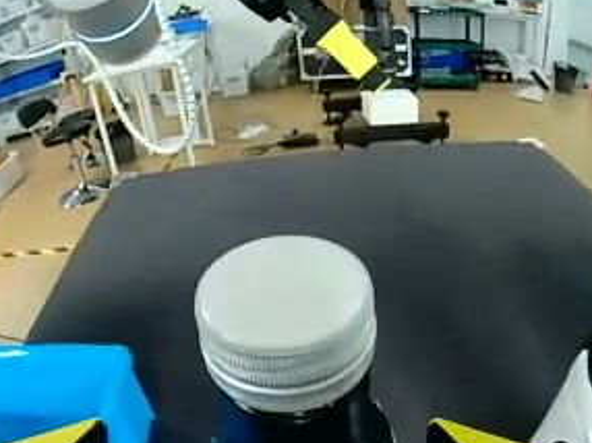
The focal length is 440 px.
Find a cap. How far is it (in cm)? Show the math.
Location: (284, 303)
Edges: (197, 323), (375, 323)
Span in pixels = 375 − 197 = 178 px
Real span ≈ 3.6 cm
Distance from the camera = focal length × real span / span in pixels = 440 × 3.6 / 178 = 8.9 cm
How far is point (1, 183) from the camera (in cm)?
259.0
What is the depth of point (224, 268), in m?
0.10
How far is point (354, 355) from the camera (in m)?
0.09
